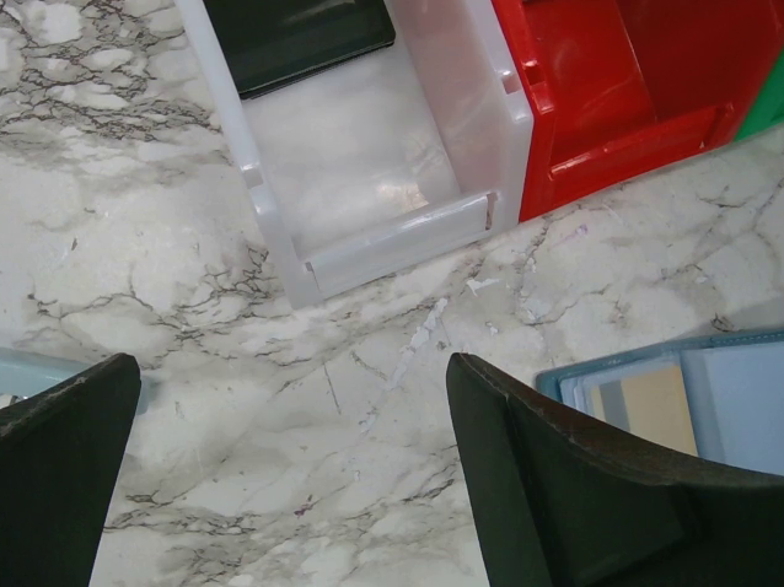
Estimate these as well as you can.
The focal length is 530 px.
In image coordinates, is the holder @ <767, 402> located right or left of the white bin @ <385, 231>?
Right
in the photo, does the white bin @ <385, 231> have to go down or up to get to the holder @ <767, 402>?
Down
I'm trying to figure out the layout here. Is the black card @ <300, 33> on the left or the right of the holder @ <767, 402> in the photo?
Left
